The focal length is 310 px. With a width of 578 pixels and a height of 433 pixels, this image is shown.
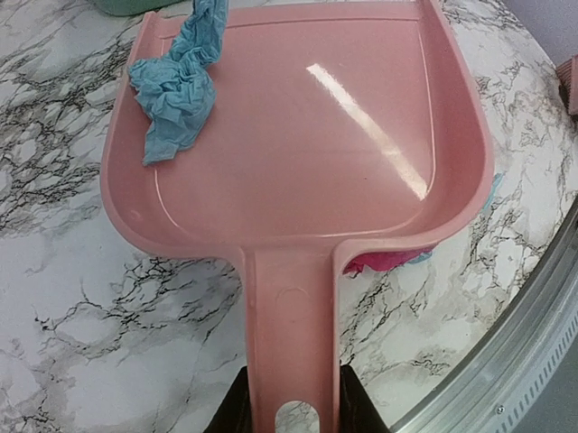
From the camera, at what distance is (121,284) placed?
0.626 feet

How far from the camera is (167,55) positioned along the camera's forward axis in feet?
0.364

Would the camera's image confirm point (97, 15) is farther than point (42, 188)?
Yes

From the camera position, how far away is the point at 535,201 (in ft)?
0.942

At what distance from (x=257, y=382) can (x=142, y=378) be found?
155mm

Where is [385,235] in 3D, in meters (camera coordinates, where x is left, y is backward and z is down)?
(-0.033, -0.108, 0.005)

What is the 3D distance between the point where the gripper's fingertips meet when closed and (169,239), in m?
0.065

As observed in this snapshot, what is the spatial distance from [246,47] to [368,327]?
20.2 cm

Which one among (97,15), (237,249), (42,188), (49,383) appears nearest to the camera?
(237,249)

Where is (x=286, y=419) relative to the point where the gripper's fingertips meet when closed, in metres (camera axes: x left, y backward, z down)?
(0.007, -0.098, 0.091)

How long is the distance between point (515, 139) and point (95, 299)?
465 mm

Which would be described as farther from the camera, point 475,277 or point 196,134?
point 475,277

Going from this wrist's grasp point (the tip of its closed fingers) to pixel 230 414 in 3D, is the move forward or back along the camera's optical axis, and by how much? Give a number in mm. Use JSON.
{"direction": "back", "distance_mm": 26}

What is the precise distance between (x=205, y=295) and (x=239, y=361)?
0.171 ft

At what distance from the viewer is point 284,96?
12.0 centimetres

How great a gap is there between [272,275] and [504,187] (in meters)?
0.311

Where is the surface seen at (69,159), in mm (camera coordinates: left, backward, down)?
(185, -201, -52)

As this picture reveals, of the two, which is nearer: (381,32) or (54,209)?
(381,32)

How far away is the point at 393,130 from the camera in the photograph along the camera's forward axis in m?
0.115

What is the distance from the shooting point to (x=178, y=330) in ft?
0.631

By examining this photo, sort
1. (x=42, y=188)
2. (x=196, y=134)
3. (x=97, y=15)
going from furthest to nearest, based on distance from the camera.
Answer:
1. (x=97, y=15)
2. (x=42, y=188)
3. (x=196, y=134)

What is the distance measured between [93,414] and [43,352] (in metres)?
0.061

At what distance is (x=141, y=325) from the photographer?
0.188m

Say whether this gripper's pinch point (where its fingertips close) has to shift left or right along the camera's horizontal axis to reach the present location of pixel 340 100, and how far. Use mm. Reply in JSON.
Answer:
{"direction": "right", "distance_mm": 18}

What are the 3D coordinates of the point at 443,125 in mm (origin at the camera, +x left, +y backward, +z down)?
(-60, -108, -39)

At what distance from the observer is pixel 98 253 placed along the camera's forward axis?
19.2 cm

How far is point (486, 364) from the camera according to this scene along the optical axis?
23.2cm
